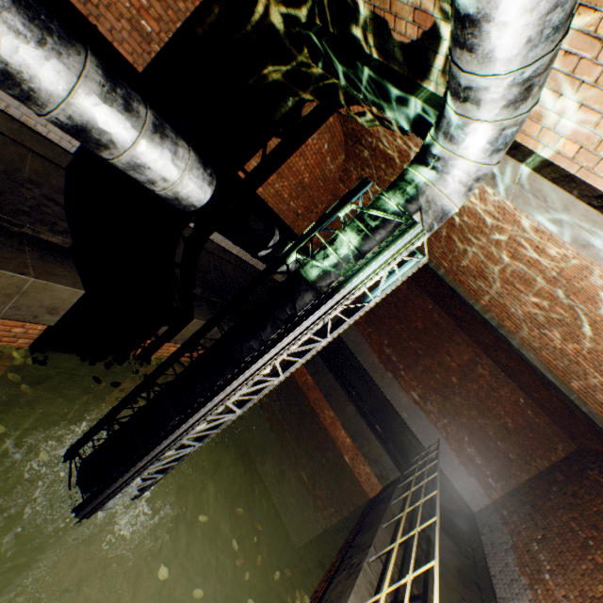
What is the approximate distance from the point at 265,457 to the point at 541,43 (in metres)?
11.8

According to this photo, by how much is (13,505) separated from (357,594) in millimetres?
4477

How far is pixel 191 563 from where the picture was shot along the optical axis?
24.8ft

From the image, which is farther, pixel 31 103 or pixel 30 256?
pixel 30 256

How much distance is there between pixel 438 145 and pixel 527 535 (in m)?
9.16

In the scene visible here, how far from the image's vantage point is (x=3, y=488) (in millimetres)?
5531

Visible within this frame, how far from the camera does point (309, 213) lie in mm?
8766

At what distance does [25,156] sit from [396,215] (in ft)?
16.4

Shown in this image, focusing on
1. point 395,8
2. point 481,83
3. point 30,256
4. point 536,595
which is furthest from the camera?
point 536,595

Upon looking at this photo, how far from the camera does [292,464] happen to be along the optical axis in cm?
1036

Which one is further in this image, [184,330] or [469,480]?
[469,480]

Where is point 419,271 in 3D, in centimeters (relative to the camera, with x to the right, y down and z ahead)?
(439, -110, 1119)

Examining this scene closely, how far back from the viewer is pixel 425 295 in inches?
474

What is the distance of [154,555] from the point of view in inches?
282

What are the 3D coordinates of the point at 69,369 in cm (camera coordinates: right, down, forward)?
(-374, 110, 486)

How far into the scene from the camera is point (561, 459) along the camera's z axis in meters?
9.22

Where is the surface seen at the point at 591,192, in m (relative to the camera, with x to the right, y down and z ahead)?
(2.17, -0.81, 2.25)

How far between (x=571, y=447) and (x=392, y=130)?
10.9m

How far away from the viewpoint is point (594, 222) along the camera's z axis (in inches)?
90.6

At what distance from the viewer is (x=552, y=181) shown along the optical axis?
2377 mm

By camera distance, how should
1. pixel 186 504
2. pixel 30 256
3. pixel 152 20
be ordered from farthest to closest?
pixel 186 504 > pixel 152 20 > pixel 30 256

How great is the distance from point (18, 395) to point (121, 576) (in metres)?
4.74

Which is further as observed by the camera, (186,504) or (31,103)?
(186,504)
